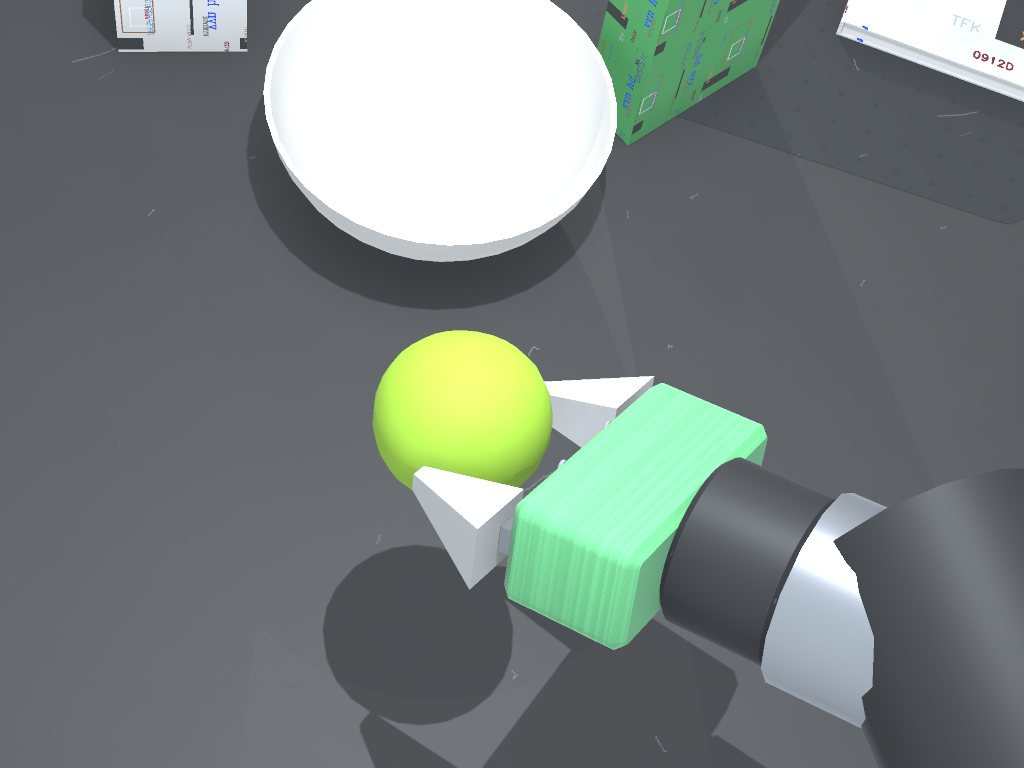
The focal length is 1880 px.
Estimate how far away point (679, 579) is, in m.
0.667
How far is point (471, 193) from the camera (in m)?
0.987
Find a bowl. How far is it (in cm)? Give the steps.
Location: (440, 120)
Edges: (270, 131), (615, 131)
Size in the image = 615 − 270 = 345 px
Physical size ≈ 17.2 cm
Distance from the camera = focal length × physical size ÷ size in the image = 1880 × 17.2 ÷ 345 = 93.7 cm
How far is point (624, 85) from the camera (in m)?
0.990
